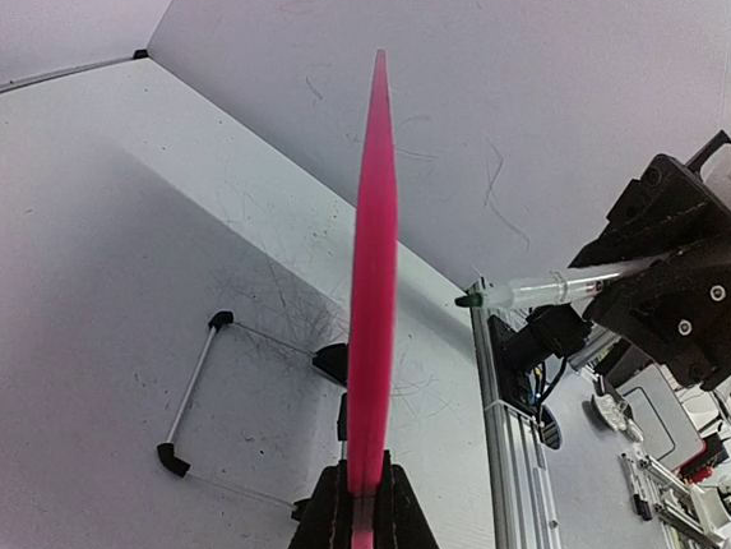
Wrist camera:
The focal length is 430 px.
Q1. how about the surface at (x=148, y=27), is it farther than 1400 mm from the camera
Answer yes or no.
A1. no

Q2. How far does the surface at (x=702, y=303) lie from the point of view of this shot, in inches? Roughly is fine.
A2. 6 in.

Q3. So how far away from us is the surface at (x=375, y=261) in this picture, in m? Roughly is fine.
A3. Depth: 0.06 m.

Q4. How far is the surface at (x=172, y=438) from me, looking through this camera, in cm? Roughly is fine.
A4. 26 cm or so.

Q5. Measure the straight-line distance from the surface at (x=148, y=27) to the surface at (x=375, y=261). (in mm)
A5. Just about 772 mm.

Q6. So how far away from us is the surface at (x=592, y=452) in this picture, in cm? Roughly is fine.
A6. 65 cm.

